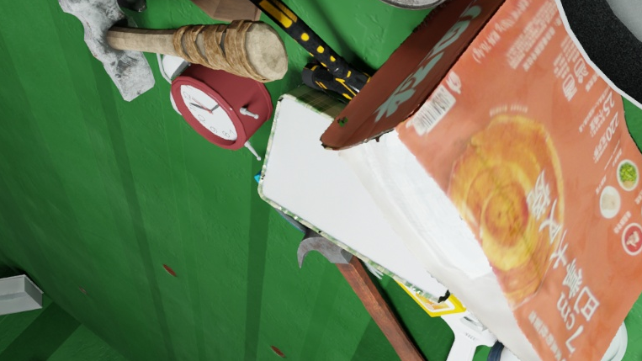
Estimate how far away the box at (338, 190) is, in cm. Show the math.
Edges: (310, 89), (431, 300)
Actual span across the line of sight ≈ 20.8 cm
Span in the image = sqrt((431 - 310)^2 + (300 - 89)^2) = 243 px
Focal length ≈ 770 px
Distance = focal length * actual span / span in the image = 770 * 20.8 / 243 = 65.9 cm
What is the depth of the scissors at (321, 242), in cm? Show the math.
Edges: (276, 210), (384, 275)
Actual span across the line of sight ≈ 14.0 cm
Span in the image = sqrt((384 - 276)^2 + (275 - 210)^2) = 126 px
Distance = focal length * actual span / span in the image = 770 * 14.0 / 126 = 85.6 cm
